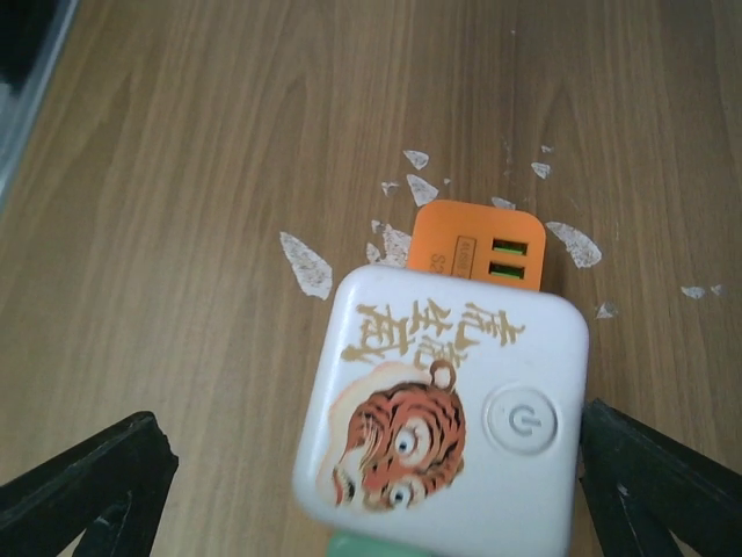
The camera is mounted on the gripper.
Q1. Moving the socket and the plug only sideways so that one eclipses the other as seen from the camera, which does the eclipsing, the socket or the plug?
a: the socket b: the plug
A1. a

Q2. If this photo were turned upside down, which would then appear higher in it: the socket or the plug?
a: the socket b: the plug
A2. a

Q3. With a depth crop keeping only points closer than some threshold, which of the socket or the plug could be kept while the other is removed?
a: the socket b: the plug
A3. a

